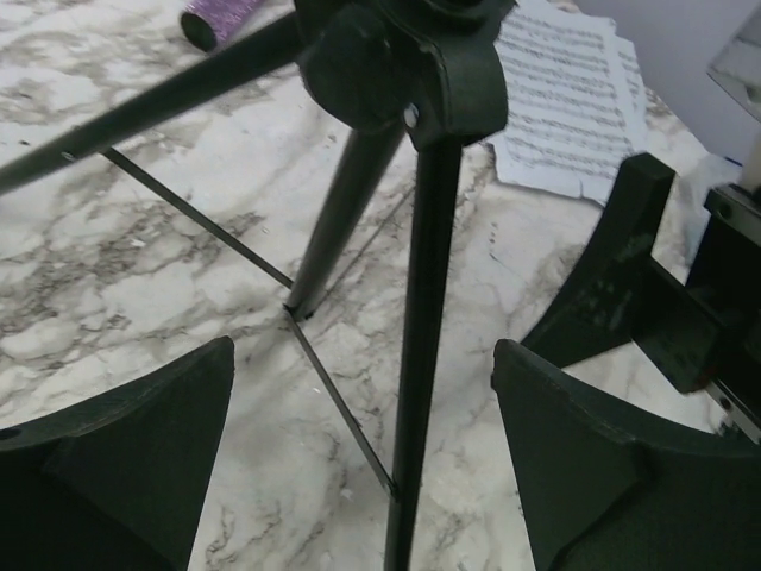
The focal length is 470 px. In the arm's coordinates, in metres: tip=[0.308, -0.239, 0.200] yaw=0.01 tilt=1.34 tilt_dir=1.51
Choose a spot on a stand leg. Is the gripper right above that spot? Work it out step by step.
Stand leg: at (436, 163)
Spot straight below the gripper: (286, 437)
Error right in the image ≈ 0.006 m
Error up in the image ≈ 0.038 m
Image right, in the arm's axes = (cos(yaw), sin(yaw)) = (cos(0.01), sin(0.01)) = (1.000, 0.010)
Image up, in the arm's axes = (-sin(yaw), cos(yaw)) = (-0.010, 1.000)
Move = error right × image right + error up × image up = 0.006 × (1.000, 0.010) + 0.038 × (-0.010, 1.000) = (0.006, 0.038) m
New position = tip + move = (0.308, -0.239) + (0.006, 0.038) = (0.314, -0.201) m
Distance to move = √(0.006² + 0.038²) = 0.038 m
Lined up (within 0.02 m)? 0.038 ≥ 0.02, so no
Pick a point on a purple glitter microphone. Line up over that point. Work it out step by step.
Purple glitter microphone: at (209, 23)
Spot straight below the gripper: (286, 437)
Error right in the image ≈ -0.099 m
Error up in the image ≈ 0.316 m
Image right, in the arm's axes = (cos(yaw), sin(yaw)) = (cos(0.01), sin(0.01)) = (1.000, 0.010)
Image up, in the arm's axes = (-sin(yaw), cos(yaw)) = (-0.010, 1.000)
Move = error right × image right + error up × image up = -0.099 × (1.000, 0.010) + 0.316 × (-0.010, 1.000) = (-0.102, 0.315) m
New position = tip + move = (0.308, -0.239) + (-0.102, 0.315) = (0.206, 0.076) m
Distance to move = √((-0.102)² + 0.315²) = 0.331 m
Already lined up (within 0.02 m)? 0.331 ≥ 0.02, so no
